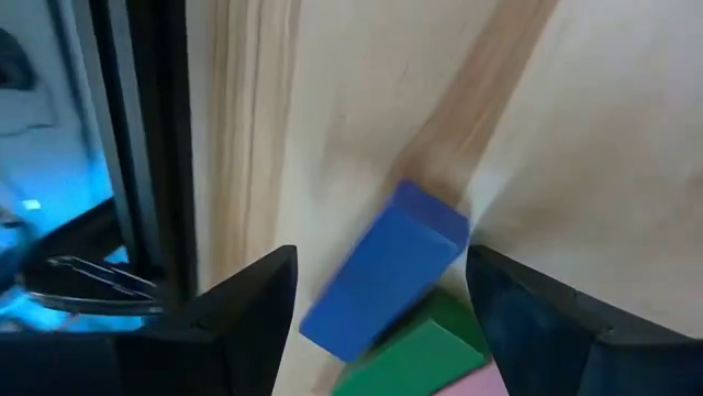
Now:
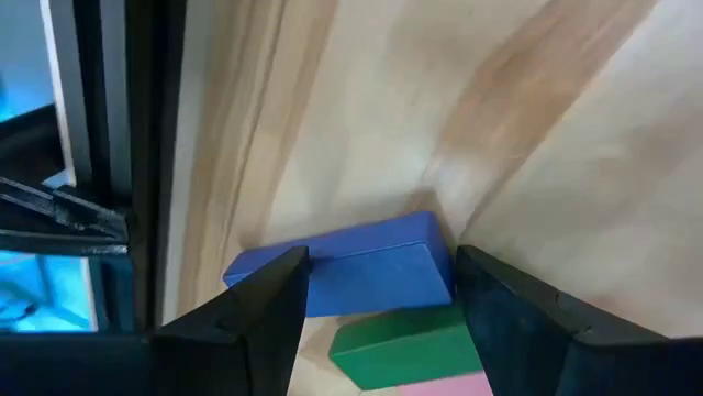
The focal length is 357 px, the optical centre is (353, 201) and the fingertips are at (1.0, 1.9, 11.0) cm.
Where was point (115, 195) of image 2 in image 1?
[152, 266]
